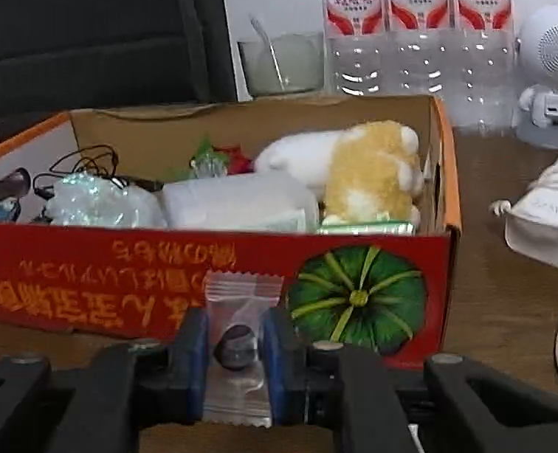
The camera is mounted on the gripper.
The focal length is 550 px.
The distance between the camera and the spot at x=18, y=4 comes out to 0.488 meters.
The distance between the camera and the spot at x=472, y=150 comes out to 0.488 meters.
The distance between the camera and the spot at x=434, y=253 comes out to 0.205 meters.
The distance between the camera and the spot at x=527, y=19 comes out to 0.458 meters.
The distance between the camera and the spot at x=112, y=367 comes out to 0.088 meters.
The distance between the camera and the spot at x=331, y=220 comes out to 0.324 meters.
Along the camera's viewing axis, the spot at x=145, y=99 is 0.500 meters out.
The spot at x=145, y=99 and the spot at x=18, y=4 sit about 0.178 meters from each other.
